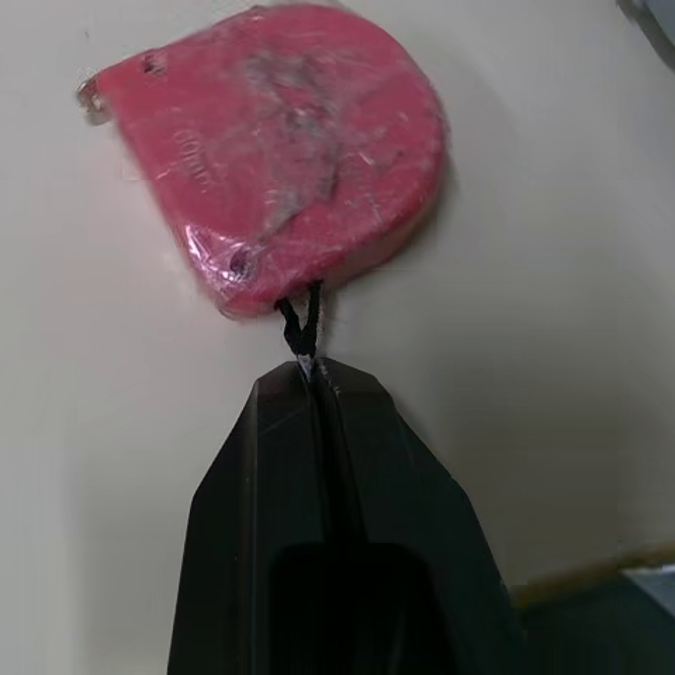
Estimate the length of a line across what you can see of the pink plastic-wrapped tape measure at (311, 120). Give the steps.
True span ≈ 5.9 cm
Edge pixels: (164, 219), (408, 56)
Apparent span = √((408 - 164)² + (219 - 56)²) = 293 px
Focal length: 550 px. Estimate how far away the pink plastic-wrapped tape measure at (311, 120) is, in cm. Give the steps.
Depth = focal length × true span / apparent span = 550 × 5.9 / 293 = 11.1 cm
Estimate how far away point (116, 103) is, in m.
0.108
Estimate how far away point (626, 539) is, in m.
0.093
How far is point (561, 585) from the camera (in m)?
0.091
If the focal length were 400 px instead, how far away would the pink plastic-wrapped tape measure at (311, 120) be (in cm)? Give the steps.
Depth = focal length × true span / apparent span = 400 × 5.9 / 293 = 8.1 cm
